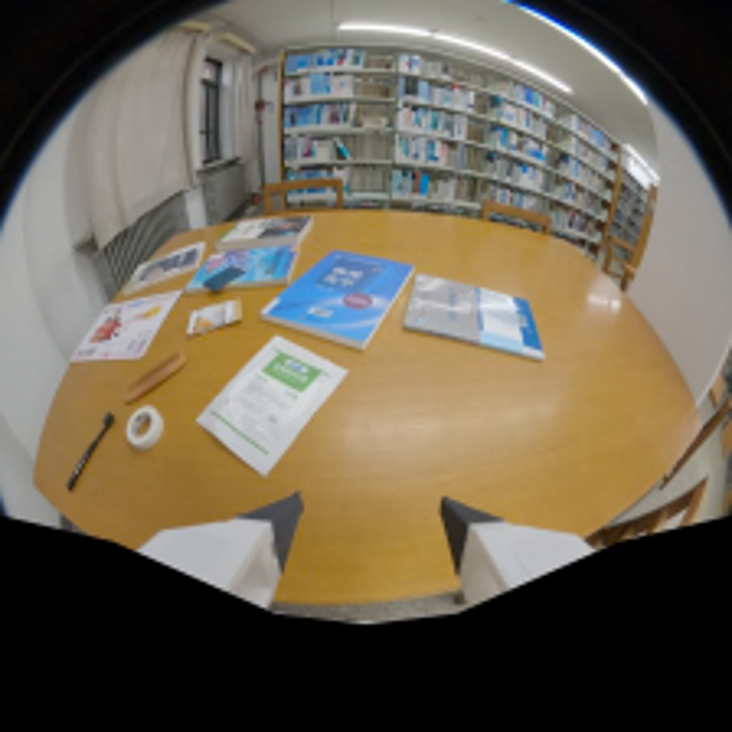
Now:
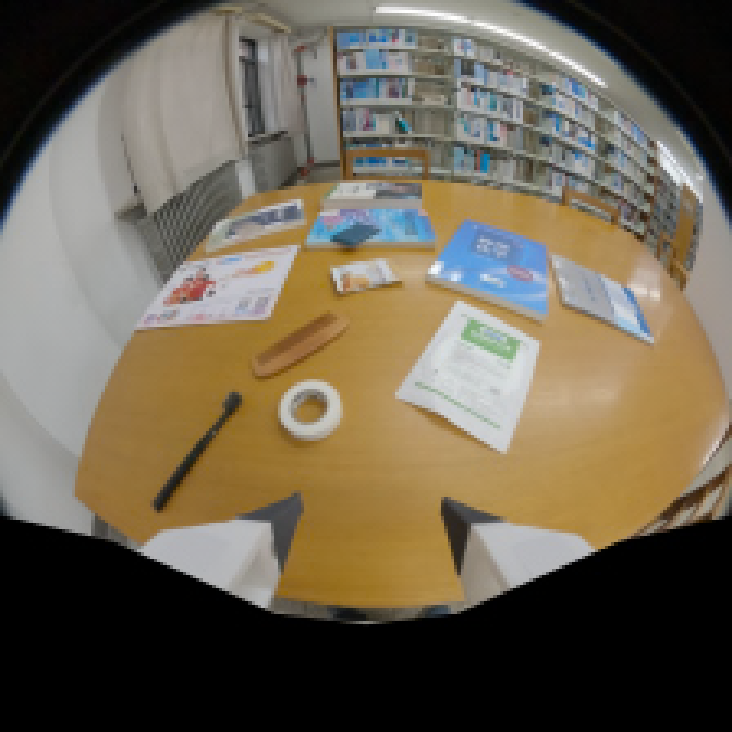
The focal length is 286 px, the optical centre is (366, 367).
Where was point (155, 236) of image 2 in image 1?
[106, 269]
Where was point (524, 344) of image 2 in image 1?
[325, 374]
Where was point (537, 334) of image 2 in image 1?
[348, 363]
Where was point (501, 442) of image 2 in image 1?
[264, 466]
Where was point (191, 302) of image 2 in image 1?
[104, 341]
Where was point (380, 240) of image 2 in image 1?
[240, 282]
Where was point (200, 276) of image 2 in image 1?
[115, 318]
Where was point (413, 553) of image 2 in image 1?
hidden
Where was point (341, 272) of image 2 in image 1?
[196, 316]
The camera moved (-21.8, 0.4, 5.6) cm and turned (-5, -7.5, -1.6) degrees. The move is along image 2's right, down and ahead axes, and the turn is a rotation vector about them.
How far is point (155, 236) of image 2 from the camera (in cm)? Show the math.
Match in image 1: (106, 269)
Lens distortion: too large to triangulate
Estimated depth ≈ 119.3 cm
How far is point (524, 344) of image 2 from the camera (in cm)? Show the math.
Match in image 1: (325, 374)
Lens distortion: too large to triangulate
Estimated depth ≈ 34.5 cm
